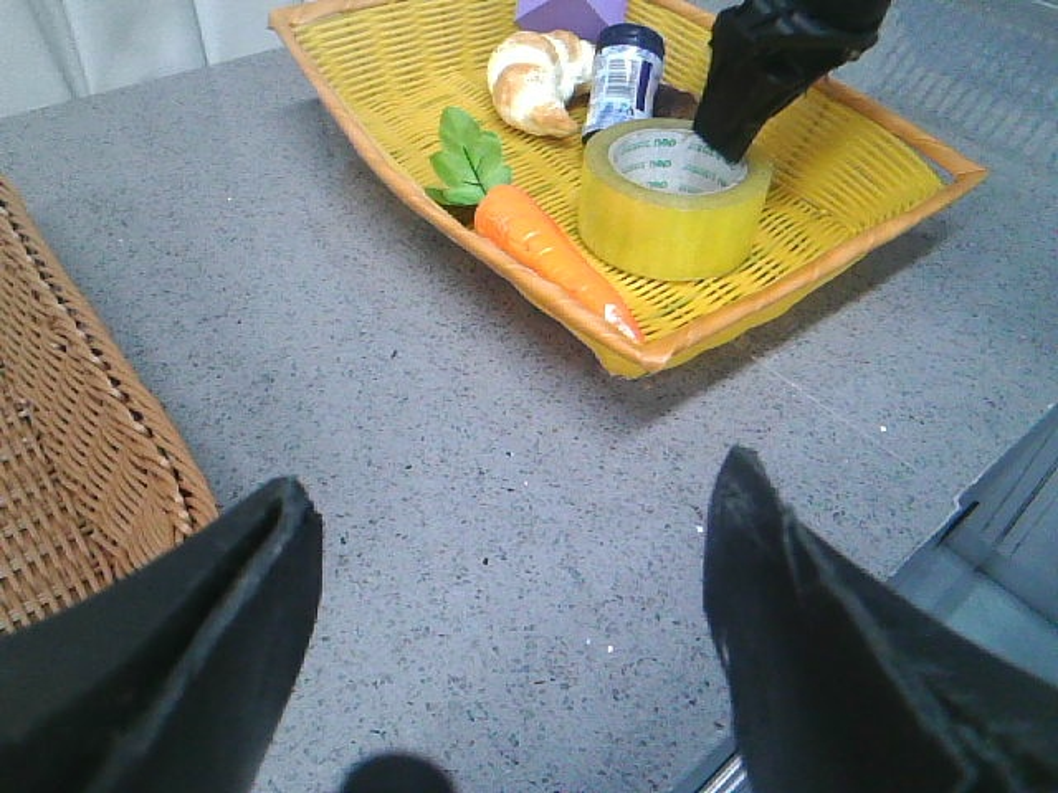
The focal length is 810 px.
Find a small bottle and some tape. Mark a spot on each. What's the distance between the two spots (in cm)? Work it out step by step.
Small bottle: at (630, 50), depth: about 54.3 cm
Tape: at (670, 213), depth: about 44.3 cm
Difference across the image: about 12.7 cm
Depth difference = 54.3 - 44.3 = 10.0 cm
Straight-line distance = sqrt(difference across the image^2 + depth difference^2) = sqrt(12.7^2 + 10.0^2) = 16.2 cm
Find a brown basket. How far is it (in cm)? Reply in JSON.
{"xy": [104, 488], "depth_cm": 32.2}
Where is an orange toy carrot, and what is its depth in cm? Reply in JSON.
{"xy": [508, 218], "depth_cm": 45.7}
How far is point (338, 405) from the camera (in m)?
0.405
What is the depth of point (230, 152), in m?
0.575
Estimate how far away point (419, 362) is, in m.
0.429
